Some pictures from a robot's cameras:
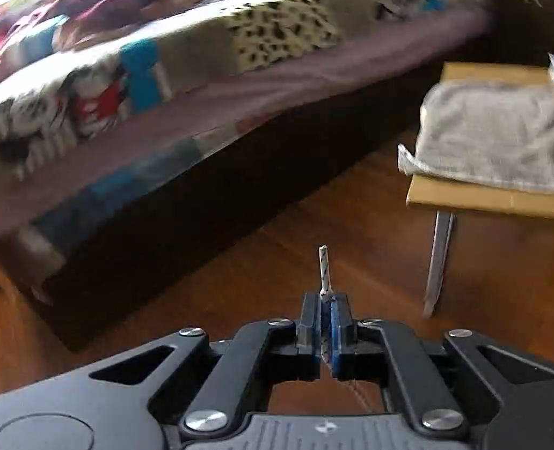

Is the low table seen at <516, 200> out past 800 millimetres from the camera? No.
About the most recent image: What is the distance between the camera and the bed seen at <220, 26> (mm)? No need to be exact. 781 millimetres.
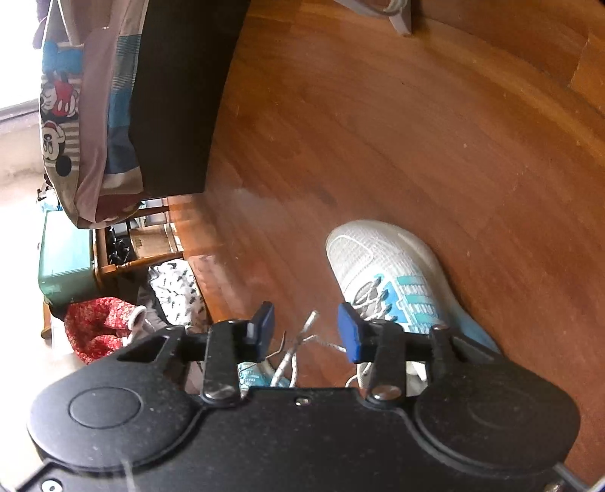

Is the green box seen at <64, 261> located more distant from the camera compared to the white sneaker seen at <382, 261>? Yes.
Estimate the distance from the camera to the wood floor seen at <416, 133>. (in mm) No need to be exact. 272 millimetres.
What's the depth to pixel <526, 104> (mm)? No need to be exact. 169 millimetres.
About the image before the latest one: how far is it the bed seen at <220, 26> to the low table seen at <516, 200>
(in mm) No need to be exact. 681 millimetres.
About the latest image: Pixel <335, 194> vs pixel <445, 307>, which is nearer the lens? Pixel <445, 307>.
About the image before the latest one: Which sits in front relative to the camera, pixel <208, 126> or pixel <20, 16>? Pixel <208, 126>.
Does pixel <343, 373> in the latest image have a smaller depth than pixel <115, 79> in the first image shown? Yes.
